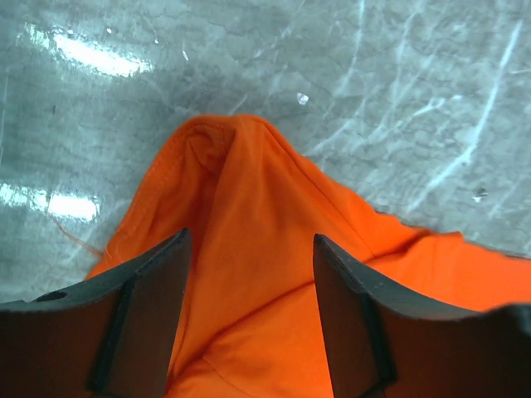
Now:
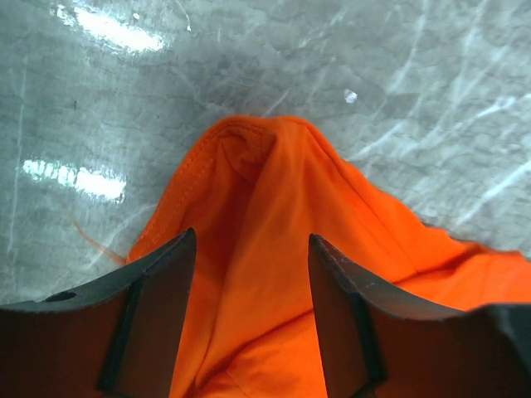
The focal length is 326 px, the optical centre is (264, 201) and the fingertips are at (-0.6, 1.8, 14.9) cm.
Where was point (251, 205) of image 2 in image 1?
[218, 196]
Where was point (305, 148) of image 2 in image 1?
[264, 144]
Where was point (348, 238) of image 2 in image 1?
[309, 225]
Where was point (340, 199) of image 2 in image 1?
[299, 190]
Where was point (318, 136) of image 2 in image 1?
[275, 134]
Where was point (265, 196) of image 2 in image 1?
[231, 186]
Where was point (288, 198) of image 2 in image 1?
[251, 188]
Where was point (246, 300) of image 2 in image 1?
[219, 286]
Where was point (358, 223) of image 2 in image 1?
[317, 212]
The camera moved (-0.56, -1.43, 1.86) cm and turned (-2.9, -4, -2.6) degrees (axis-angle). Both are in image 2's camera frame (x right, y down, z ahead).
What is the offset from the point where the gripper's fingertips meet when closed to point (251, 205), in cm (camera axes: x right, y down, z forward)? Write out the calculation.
In image 1: (218, 196)
Lens distortion: small
Without the rotation = (218, 196) rotated by (2.9, 4, 2.6) degrees = (242, 178)
Shift in y = 178 - 205 = -27 px
Pixels from centre = 178 - 201 = -23 px
Depth = (focal length · move down - pixels from centre · move ahead) / shift = (326 · (-1.43) - (-23) · 1.86) / (-27) = (-466.18 - (-42.78)) / (-27) = -423.4 / (-27) = 15.7 cm
Right of the camera = (x - centre x) · depth / focal length = (251 - 264) · 15.7 / 326 = -0.6 cm
Down from the camera = (y - centre y) · depth / focal length = (205 - 201) · 15.7 / 326 = 0.2 cm
From the fingertips = (right, down, depth) - fingertips = (-0.6, 0.2, 15.7) - (-0.6, 1.8, 14.9) = (0.0, -1.6, 0.8) cm
Is that point where the fingertips would close? no
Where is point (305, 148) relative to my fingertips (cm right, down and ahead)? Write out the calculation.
In image 1: (264, 144)
Lens distortion: small
Without the rotation = (264, 144) rotated by (2.9, 4, 2.6) degrees = (290, 127)
Shift in y = 127 - 148 = -21 px
Pixels from centre = 127 - 201 = -74 px
Depth = (focal length · move down - pixels from centre · move ahead) / shift = (326 · (-1.43) - (-74) · 1.86) / (-21) = (-466.18 - (-137.64)) / (-21) = -328.54 / (-21) = 15.6 cm
Right of the camera = (x - centre x) · depth / focal length = (305 - 264) · 15.6 / 326 = 2.0 cm
Down from the camera = (y - centre y) · depth / focal length = (148 - 201) · 15.6 / 326 = -2.5 cm
From the fingertips = (right, down, depth) - fingertips = (2.0, -2.5, 15.6) - (-0.6, 1.8, 14.9) = (2.6, -4.3, 0.7) cm
Is that point where the fingertips would close? no
